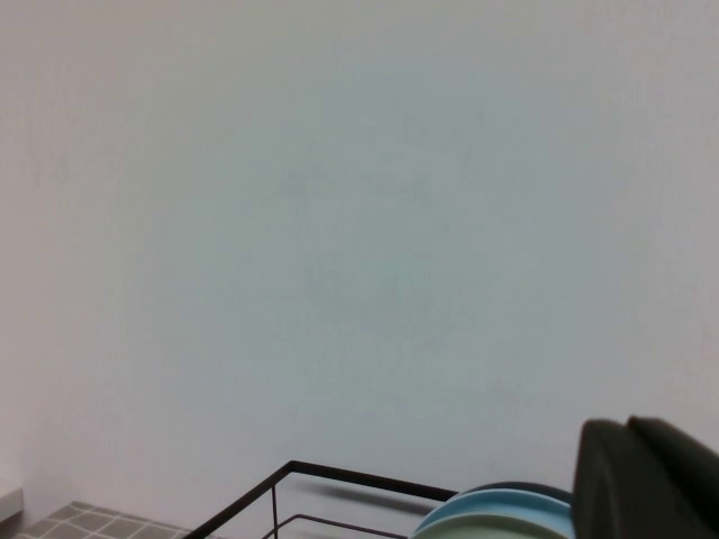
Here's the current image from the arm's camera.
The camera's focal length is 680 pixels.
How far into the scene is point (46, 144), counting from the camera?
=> 0.763 m
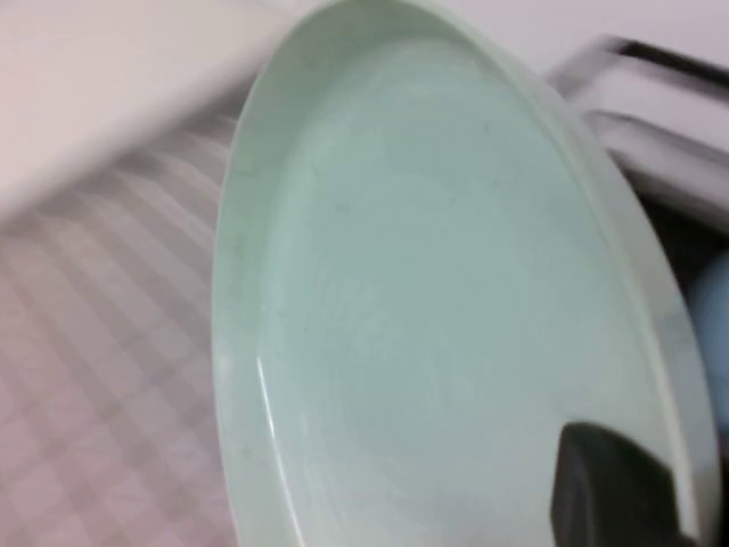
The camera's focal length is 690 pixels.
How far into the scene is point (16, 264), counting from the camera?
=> 0.556 m
